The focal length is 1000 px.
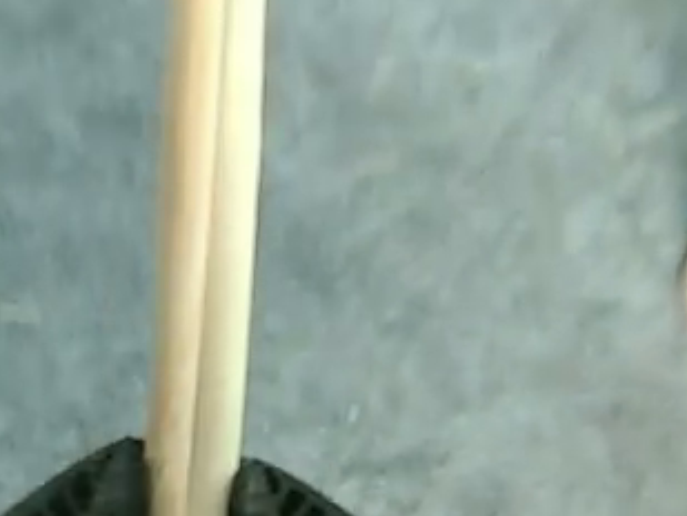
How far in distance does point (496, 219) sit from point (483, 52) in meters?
0.037

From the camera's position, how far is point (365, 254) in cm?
20.9

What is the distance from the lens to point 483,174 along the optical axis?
0.216 metres

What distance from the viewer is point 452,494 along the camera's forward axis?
20.2cm

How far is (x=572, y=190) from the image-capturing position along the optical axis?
219 millimetres

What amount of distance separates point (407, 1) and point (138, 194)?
0.236ft

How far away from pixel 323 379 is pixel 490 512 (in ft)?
0.139

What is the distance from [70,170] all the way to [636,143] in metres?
0.120

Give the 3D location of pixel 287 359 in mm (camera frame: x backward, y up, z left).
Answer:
(-203, -21, 11)

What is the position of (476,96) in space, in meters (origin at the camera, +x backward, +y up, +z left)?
(-0.219, 0.034, -0.028)

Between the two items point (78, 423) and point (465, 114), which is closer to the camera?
point (78, 423)

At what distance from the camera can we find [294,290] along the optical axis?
206 millimetres

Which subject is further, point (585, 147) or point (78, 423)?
point (585, 147)

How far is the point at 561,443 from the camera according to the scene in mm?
208

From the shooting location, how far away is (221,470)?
128 millimetres

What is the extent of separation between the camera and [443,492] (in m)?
0.202

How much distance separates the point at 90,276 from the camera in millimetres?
200

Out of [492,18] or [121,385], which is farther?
[492,18]

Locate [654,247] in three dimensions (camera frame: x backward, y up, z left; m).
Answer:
(-0.219, 0.002, -0.065)

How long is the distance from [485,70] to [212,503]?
0.416 feet

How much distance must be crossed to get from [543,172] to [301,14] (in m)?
0.062
